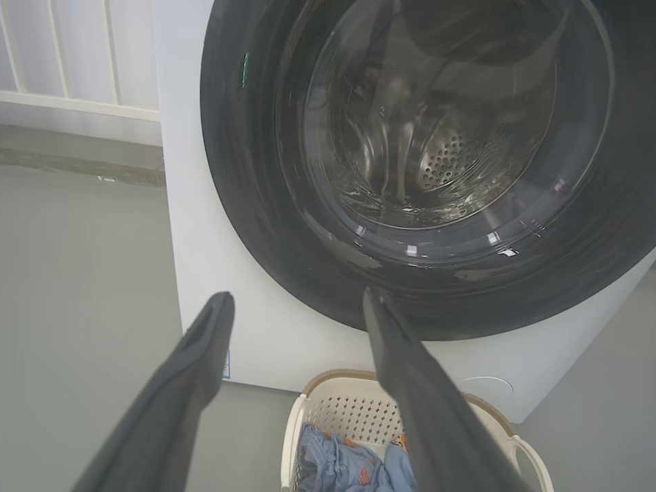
sensor-to-white railing at (7, 96) distance: 1.181 metres
farther from camera (pixel (628, 206) vs pixel (537, 168)): pixel (537, 168)
distance from camera to the steel drum at (452, 160): 0.412 metres
pixel (234, 212)/pixel (6, 391) farther from lens: pixel (6, 391)
pixel (12, 257) camera distance: 0.779 metres
measured depth of pixel (437, 245): 0.442 metres
